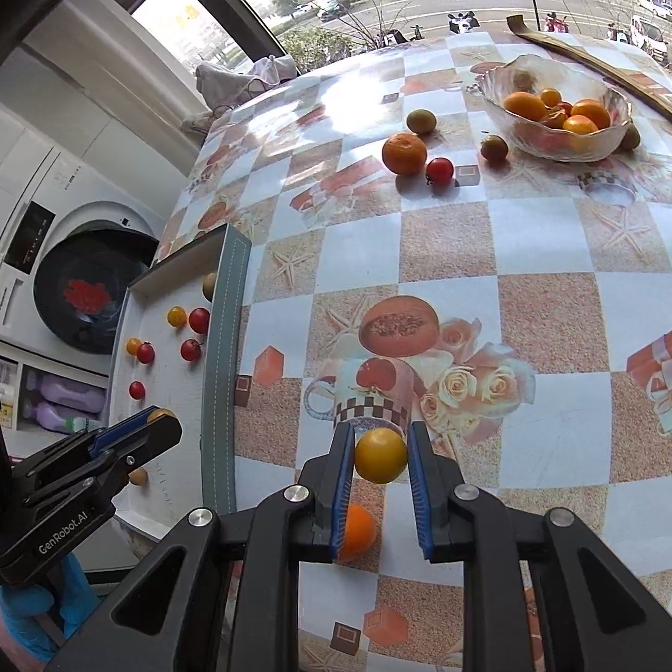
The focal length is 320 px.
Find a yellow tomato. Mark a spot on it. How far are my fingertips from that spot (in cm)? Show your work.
Where the fingertips would meet: pixel (381, 440), depth ~ 12.9 cm
Yellow tomato: pixel (380, 455), depth ~ 11.1 cm
Ahead = object depth - fingertip depth = 11.1 - 12.9 = -1.8 cm
Right of the fingertips ~ 0.0 cm
Down from the fingertips ~ 0.1 cm
Distance = sqrt(ahead**2 + right**2 + down**2) = sqrt((-1.8)**2 + 0.0**2 + 0.1**2) = 1.8 cm
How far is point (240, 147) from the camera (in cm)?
37.2
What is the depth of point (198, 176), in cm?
40.2
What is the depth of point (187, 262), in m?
0.295
